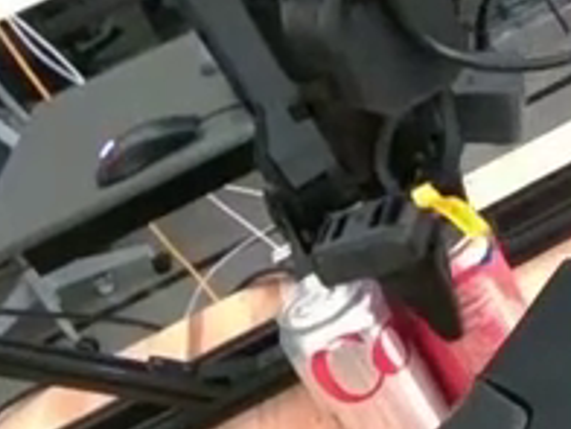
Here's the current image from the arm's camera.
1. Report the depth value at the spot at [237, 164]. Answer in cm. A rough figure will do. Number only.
110
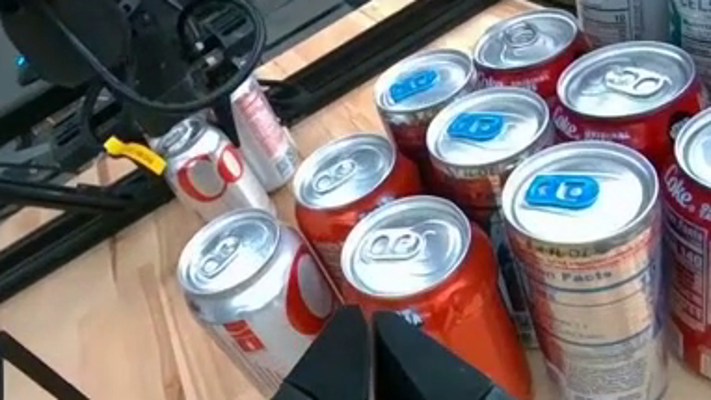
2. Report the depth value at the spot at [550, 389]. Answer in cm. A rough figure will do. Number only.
29
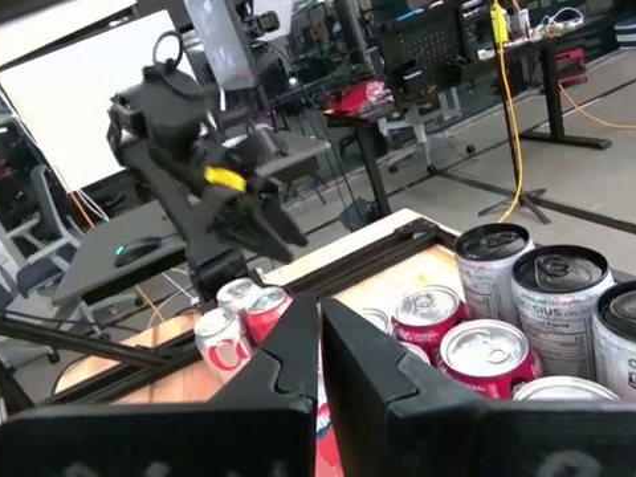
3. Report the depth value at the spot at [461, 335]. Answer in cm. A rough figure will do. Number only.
31
